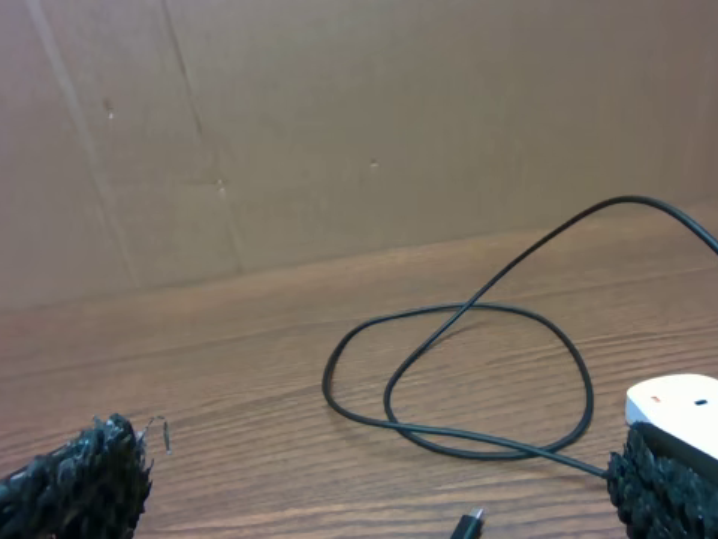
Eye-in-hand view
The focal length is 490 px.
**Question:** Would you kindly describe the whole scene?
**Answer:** A black cable lies in a loose loop on a brown wood-grain surface, with a plain brownish panel standing behind it. A white object with rounded corners is partly visible at the right, and a small black connector with a metal tip pokes in at the bottom. Dark, rough-textured gripper fingers show at the lower left and lower right.

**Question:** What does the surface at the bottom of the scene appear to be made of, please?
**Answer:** It appears to be wood, or a wood-look material, with a visible grain.

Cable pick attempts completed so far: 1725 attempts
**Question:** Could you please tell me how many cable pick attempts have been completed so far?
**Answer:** So far, 1725 attempts have been completed.

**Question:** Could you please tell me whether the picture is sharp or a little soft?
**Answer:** A little soft

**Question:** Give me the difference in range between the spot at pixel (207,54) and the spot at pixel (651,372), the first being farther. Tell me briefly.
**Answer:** About 201 mm.

